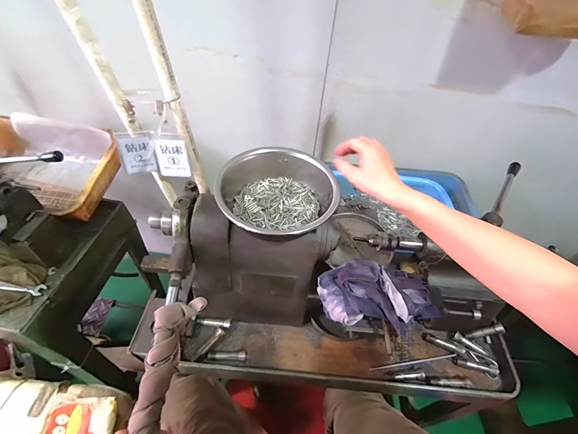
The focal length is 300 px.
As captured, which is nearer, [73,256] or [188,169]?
[188,169]

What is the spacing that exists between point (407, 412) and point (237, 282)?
831mm

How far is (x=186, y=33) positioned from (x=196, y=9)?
0.064 metres

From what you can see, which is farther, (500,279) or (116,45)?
(116,45)

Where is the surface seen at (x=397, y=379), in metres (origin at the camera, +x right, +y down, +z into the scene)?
(0.211, 0.314, 0.575)

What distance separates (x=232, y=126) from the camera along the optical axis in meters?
0.951

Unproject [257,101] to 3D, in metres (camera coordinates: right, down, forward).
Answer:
(-0.088, -0.324, 0.831)

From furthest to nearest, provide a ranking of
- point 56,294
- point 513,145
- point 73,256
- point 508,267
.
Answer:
point 513,145
point 73,256
point 56,294
point 508,267

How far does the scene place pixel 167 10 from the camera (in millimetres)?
670

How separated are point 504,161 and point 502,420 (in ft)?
2.915

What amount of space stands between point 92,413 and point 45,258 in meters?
0.352

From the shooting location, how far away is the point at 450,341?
0.642m

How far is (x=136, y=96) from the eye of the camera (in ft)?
1.731

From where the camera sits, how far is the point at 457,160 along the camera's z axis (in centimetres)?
90.4

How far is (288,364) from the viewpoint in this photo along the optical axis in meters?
0.598

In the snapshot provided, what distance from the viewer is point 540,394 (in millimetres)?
909

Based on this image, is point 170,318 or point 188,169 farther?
point 188,169

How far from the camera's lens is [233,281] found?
550 millimetres

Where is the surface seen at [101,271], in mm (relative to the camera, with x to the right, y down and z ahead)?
(-504, 148, 797)

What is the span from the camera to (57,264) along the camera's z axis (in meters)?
0.692

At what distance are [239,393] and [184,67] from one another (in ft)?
2.929

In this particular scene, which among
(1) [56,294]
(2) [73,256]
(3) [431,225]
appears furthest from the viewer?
(2) [73,256]

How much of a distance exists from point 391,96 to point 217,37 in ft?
1.498
